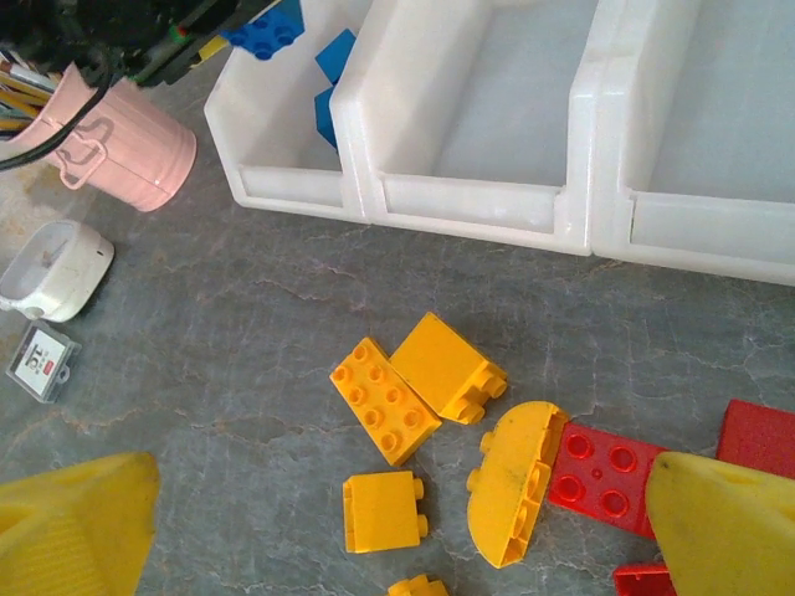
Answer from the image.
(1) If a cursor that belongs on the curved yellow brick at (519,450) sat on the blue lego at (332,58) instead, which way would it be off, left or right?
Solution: left
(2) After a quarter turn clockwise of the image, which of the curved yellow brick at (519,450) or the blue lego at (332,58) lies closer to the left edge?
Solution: the curved yellow brick
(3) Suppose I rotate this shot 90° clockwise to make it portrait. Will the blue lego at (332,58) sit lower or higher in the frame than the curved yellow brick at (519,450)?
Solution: higher
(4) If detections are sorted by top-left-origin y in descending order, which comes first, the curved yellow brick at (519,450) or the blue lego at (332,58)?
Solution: the curved yellow brick
